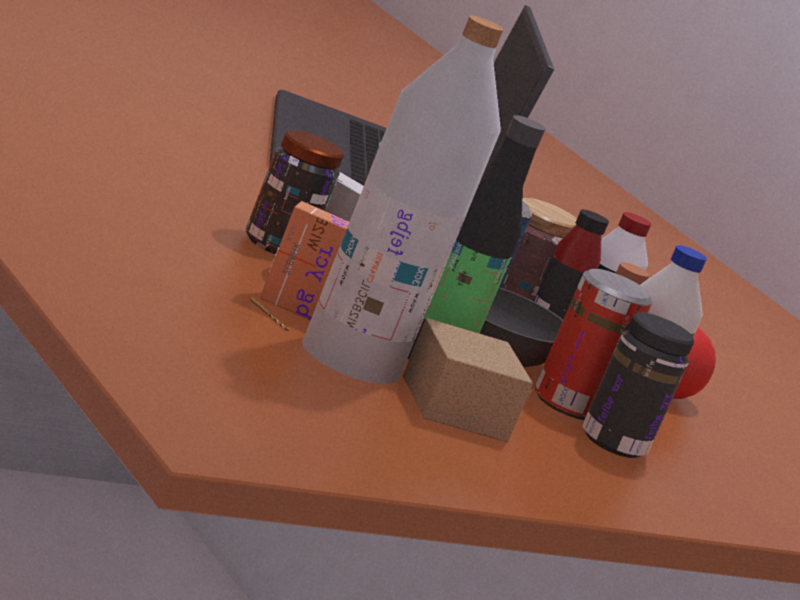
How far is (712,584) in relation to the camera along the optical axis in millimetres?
2881

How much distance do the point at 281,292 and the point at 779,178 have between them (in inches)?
36.60

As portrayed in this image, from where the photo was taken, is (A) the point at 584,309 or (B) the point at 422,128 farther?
(A) the point at 584,309

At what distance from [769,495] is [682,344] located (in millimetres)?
182

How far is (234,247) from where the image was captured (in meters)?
2.27

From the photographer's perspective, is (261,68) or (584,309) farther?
(261,68)

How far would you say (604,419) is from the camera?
6.963ft

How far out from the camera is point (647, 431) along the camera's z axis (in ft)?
6.96

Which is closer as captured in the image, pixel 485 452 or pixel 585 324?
pixel 485 452

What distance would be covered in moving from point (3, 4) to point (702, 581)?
104.9 cm

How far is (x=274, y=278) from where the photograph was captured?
215.2cm

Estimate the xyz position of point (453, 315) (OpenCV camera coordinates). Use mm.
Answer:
(46, 13, 2135)

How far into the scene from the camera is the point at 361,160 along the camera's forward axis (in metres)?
2.69

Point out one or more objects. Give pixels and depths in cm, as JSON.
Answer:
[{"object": "bottle", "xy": [572, 262], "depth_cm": 235.5}]

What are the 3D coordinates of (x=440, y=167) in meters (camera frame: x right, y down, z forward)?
(0.033, -0.108, 2.003)

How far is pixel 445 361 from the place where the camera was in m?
2.02

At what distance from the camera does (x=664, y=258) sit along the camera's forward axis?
9.382ft

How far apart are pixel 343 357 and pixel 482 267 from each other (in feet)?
0.51
